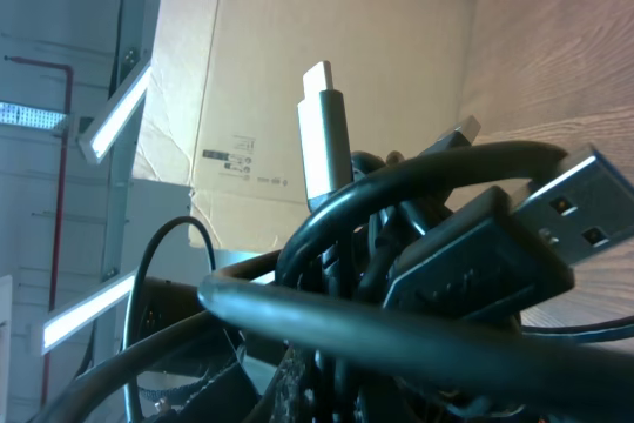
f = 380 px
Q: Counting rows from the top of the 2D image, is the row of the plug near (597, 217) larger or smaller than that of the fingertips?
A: The row number is smaller for the plug near (597, 217).
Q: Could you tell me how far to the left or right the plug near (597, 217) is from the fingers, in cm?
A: 5.0 centimeters to the right, more or less.
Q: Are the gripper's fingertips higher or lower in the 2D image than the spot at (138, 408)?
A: The gripper's fingertips are higher in the 2D image.
